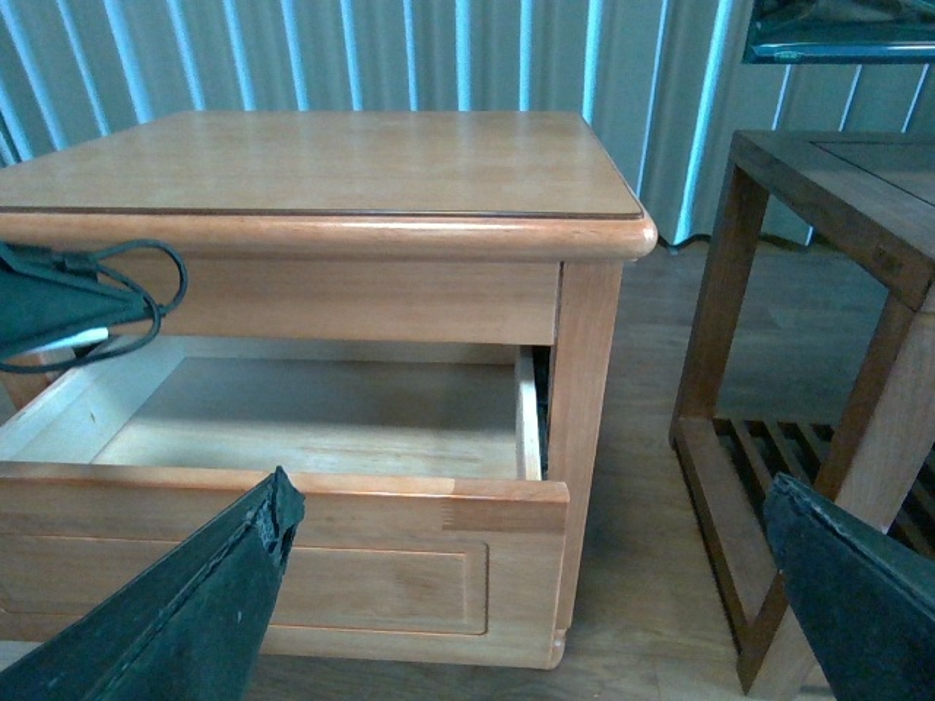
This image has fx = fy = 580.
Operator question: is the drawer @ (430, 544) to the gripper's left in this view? Yes
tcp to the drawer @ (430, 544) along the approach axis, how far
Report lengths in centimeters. 13.2 centimetres forward.
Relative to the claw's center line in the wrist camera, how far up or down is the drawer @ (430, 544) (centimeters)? Should be 16.0 centimetres down.
